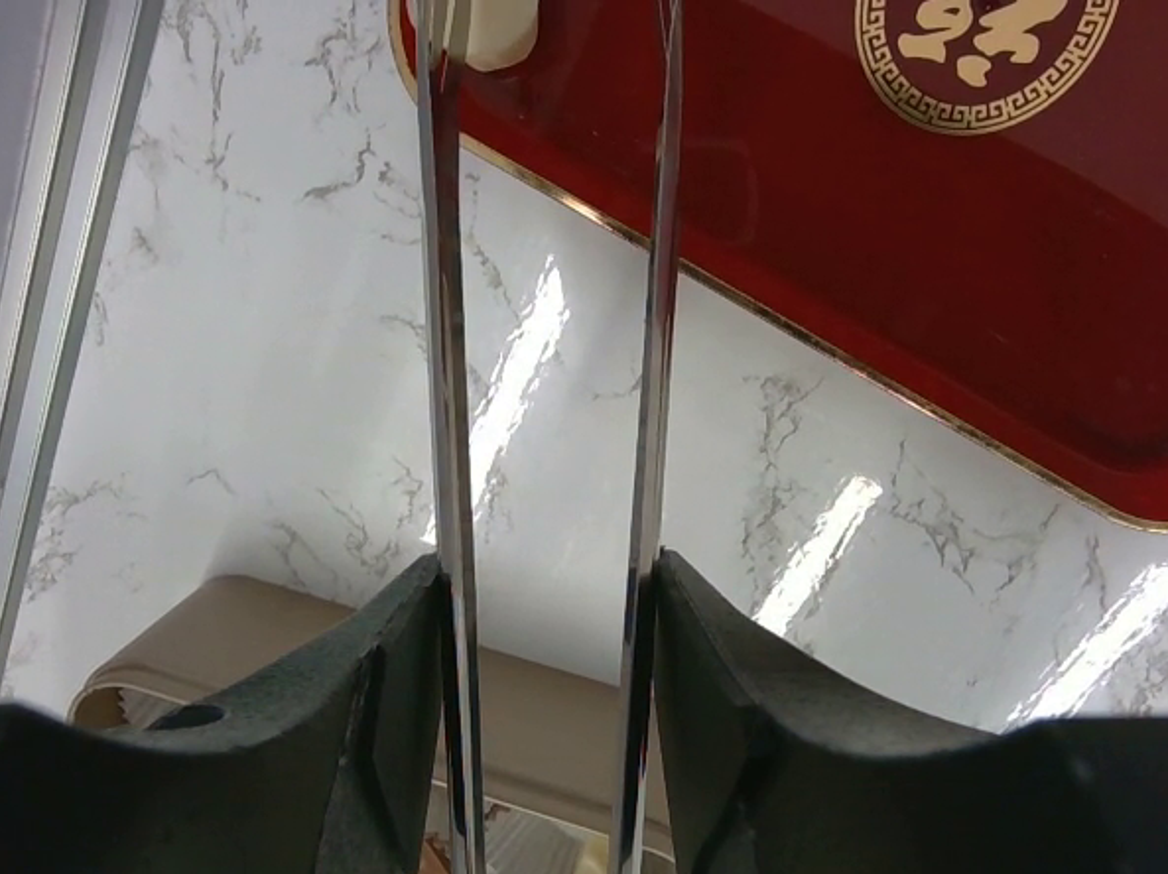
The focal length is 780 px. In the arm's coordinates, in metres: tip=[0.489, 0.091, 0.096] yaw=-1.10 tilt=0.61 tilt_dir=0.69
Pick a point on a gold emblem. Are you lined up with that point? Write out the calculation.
Gold emblem: pixel (962, 67)
Where the gripper would land if lowered straight down: (591, 463)
Offset right in the image ~ 0.086 m
Offset up in the image ~ 0.100 m
Image right, in the arm's axes = (cos(yaw), sin(yaw)) = (cos(-1.10), sin(-1.10)) = (0.454, -0.891)
Image up, in the arm's axes = (-sin(yaw), cos(yaw)) = (0.891, 0.454)
Move = offset right * image right + offset up * image up = 0.086 * (0.454, -0.891) + 0.100 * (0.891, 0.454) = (0.128, -0.031) m
New position = tip + move = (0.489, 0.091) + (0.128, -0.031) = (0.617, 0.060) m
Length of the move = sqrt(0.128**2 + (-0.031)**2) = 0.132 m
Lined up (within 0.02 m)? 0.132 >= 0.02, so no
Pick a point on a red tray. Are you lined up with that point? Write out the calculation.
Red tray: pixel (952, 221)
Where the gripper would land if lowered straight down: (591, 463)
Offset right in the image ~ 0.089 m
Offset up in the image ~ 0.066 m
Image right, in the arm's axes = (cos(yaw), sin(yaw)) = (cos(-1.10), sin(-1.10)) = (0.454, -0.891)
Image up, in the arm's axes = (-sin(yaw), cos(yaw)) = (0.891, 0.454)
Move = offset right * image right + offset up * image up = 0.089 * (0.454, -0.891) + 0.066 * (0.891, 0.454) = (0.099, -0.049) m
New position = tip + move = (0.489, 0.091) + (0.099, -0.049) = (0.588, 0.042) m
Length of the move = sqrt(0.099**2 + (-0.049)**2) = 0.110 m
Lined up (within 0.02 m)? 0.110 >= 0.02, so no
